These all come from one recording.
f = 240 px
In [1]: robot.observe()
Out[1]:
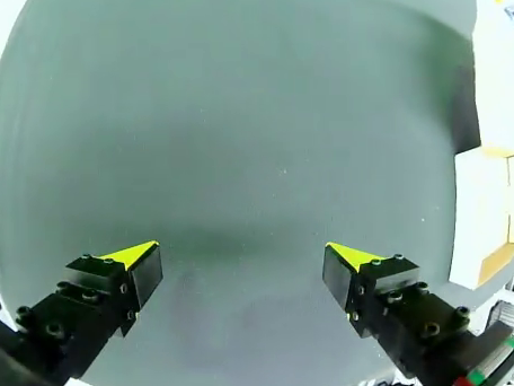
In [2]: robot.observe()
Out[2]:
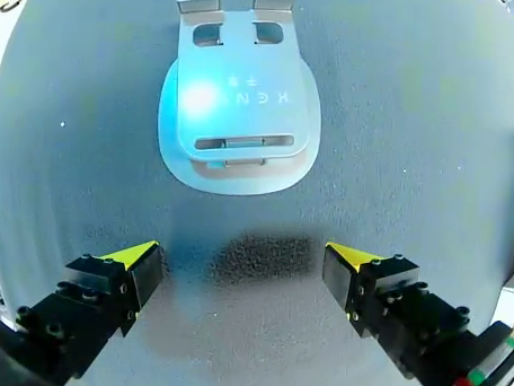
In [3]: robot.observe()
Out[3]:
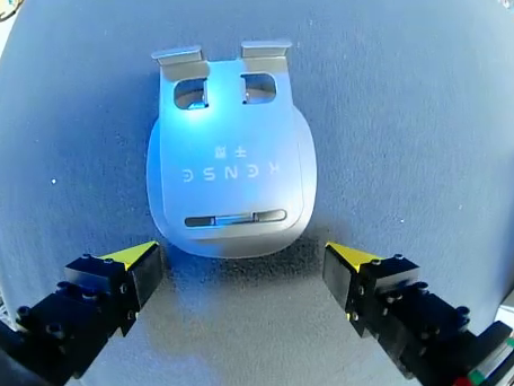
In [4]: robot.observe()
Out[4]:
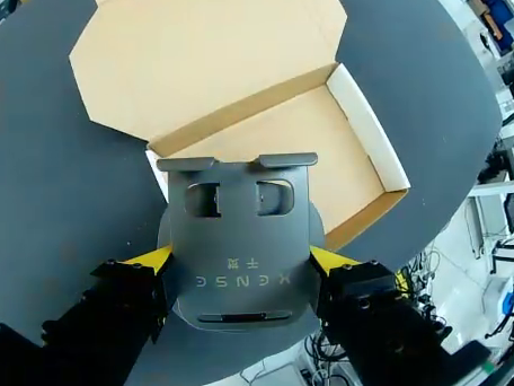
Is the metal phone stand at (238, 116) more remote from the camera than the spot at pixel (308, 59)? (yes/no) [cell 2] no
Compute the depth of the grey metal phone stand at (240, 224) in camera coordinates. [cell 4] 8.8 cm, roughly.
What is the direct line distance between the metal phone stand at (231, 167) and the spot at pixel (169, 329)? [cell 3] Estimated: 9.9 cm.
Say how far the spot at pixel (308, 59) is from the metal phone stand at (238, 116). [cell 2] Looks like 5.9 cm.
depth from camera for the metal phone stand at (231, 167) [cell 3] Roughly 9.4 cm.
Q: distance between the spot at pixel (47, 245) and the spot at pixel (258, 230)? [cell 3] roughly 13.3 cm
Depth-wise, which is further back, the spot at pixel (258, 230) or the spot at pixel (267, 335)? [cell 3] The spot at pixel (267, 335), by depth.
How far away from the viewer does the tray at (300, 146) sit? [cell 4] Close to 22.3 cm.
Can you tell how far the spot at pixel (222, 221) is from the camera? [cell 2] Roughly 11.5 cm from the viewpoint.
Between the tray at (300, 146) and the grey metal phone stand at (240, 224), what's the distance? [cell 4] Just about 15.3 cm.
